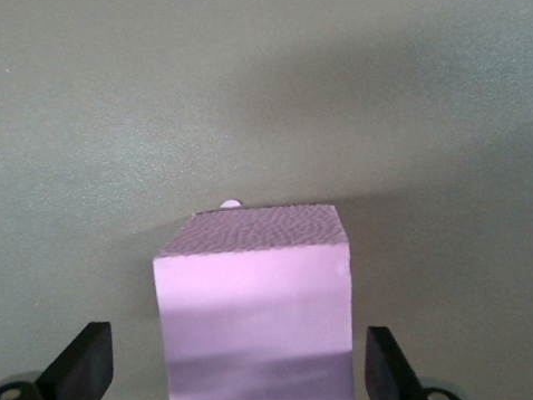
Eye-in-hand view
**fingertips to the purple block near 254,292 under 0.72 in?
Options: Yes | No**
No

